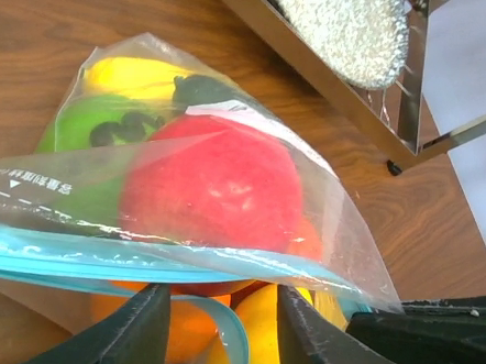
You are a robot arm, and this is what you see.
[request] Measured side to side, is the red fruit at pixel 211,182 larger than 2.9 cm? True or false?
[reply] true
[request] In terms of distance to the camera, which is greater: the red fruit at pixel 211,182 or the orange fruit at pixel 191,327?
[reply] The farther one is the orange fruit.
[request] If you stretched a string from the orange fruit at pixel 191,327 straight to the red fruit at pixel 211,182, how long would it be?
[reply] 7.6 cm or so.
